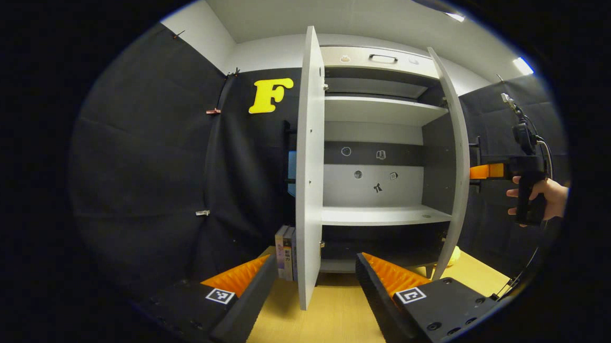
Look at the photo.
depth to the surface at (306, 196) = 26.1 centimeters
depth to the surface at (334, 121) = 77.6 centimeters
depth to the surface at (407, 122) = 66.9 centimeters
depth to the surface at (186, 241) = 70.1 centimeters
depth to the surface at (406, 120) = 65.0 centimeters
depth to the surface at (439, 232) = 46.2 centimeters
